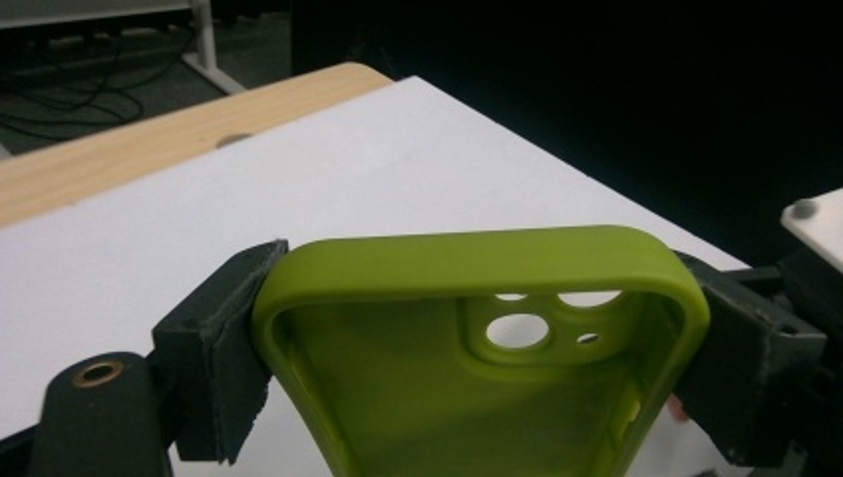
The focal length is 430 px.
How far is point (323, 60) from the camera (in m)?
1.527
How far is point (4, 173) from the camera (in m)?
0.330
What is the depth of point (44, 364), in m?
0.224
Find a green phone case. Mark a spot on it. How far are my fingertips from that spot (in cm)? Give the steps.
Where the fingertips would meet: pixel (458, 267), depth ≈ 11.4 cm
Green phone case: pixel (428, 402), depth ≈ 9.7 cm
Forward = object depth - fingertip depth = 9.7 - 11.4 = -1.7 cm
Right of the fingertips ≈ -0.8 cm
Down from the fingertips ≈ 3.0 cm
Straight-line distance = √(forward² + right² + down²) = √((-1.7)² + (-0.8)² + 3.0²) = 3.5 cm
